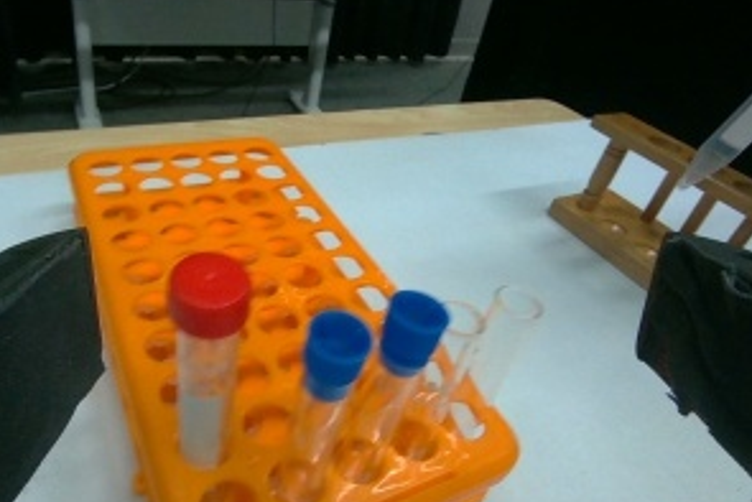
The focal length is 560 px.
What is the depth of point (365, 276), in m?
0.262
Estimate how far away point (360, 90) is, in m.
2.242
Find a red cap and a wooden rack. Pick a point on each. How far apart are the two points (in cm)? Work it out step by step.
Red cap: pixel (210, 279), depth ~ 13.5 cm
Wooden rack: pixel (620, 230), depth ~ 40.2 cm
Offset across the image ~ 24.8 cm
Depth offset = 40.2 - 13.5 = 26.7 cm
Distance = sqrt(offset across the image**2 + depth offset**2) = sqrt(24.8**2 + 26.7**2) = 36.4 cm
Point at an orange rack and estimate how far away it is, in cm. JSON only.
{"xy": [174, 200], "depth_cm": 28.8}
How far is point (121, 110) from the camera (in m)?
1.768
